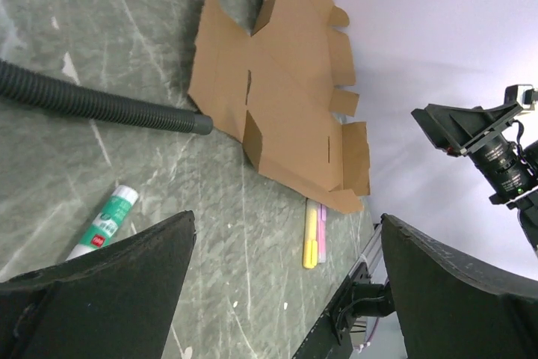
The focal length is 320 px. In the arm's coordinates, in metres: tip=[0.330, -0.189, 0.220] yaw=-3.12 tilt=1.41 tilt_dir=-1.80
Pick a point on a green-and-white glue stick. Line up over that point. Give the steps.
Green-and-white glue stick: pixel (105, 224)
Spot straight below the gripper: (77, 254)
Gap right in the image ≈ 0.008 m
Gap up in the image ≈ 0.024 m
Image right, in the arm's axes = (cos(yaw), sin(yaw)) = (cos(-3.12), sin(-3.12)) = (-1.000, -0.022)
Image up, in the arm's axes = (-sin(yaw), cos(yaw)) = (0.022, -1.000)
Move = gap right × image right + gap up × image up = 0.008 × (-1.000, -0.022) + 0.024 × (0.022, -1.000) = (-0.007, -0.024) m
New position = tip + move = (0.330, -0.189) + (-0.007, -0.024) = (0.323, -0.213) m
Length of the move = √((-0.007)² + (-0.024)²) = 0.025 m
Lined up before the move (within 0.02 m)? 0.025 ≥ 0.02, so no
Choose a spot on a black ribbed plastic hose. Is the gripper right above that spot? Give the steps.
Black ribbed plastic hose: pixel (10, 81)
Spot straight below the gripper: (77, 254)
Gap right in the image ≈ -0.080 m
Gap up in the image ≈ 0.107 m
Image right, in the arm's axes = (cos(yaw), sin(yaw)) = (cos(-3.12), sin(-3.12)) = (-1.000, -0.022)
Image up, in the arm's axes = (-sin(yaw), cos(yaw)) = (0.022, -1.000)
Move = gap right × image right + gap up × image up = -0.080 × (-1.000, -0.022) + 0.107 × (0.022, -1.000) = (0.082, -0.105) m
New position = tip + move = (0.330, -0.189) + (0.082, -0.105) = (0.412, -0.294) m
Length of the move = √(0.082² + (-0.105)²) = 0.133 m
Lined up (within 0.02 m)? 0.133 ≥ 0.02, so no
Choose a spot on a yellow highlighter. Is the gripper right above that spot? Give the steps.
Yellow highlighter: pixel (310, 253)
Spot straight below the gripper: (77, 254)
Gap right in the image ≈ 0.341 m
Gap up in the image ≈ 0.050 m
Image right, in the arm's axes = (cos(yaw), sin(yaw)) = (cos(-3.12), sin(-3.12)) = (-1.000, -0.022)
Image up, in the arm's axes = (-sin(yaw), cos(yaw)) = (0.022, -1.000)
Move = gap right × image right + gap up × image up = 0.341 × (-1.000, -0.022) + 0.050 × (0.022, -1.000) = (-0.340, -0.058) m
New position = tip + move = (0.330, -0.189) + (-0.340, -0.058) = (-0.010, -0.247) m
Length of the move = √((-0.340)² + (-0.058)²) = 0.345 m
Lined up (within 0.02 m)? 0.345 ≥ 0.02, so no
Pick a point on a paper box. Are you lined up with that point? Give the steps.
Paper box: pixel (268, 75)
Spot straight below the gripper: (77, 254)
Gap right in the image ≈ 0.206 m
Gap up in the image ≈ 0.319 m
Image right, in the arm's axes = (cos(yaw), sin(yaw)) = (cos(-3.12), sin(-3.12)) = (-1.000, -0.022)
Image up, in the arm's axes = (-sin(yaw), cos(yaw)) = (0.022, -1.000)
Move = gap right × image right + gap up × image up = 0.206 × (-1.000, -0.022) + 0.319 × (0.022, -1.000) = (-0.199, -0.324) m
New position = tip + move = (0.330, -0.189) + (-0.199, -0.324) = (0.131, -0.513) m
Length of the move = √((-0.199)² + (-0.324)²) = 0.380 m
Lined up (within 0.02 m)? 0.380 ≥ 0.02, so no
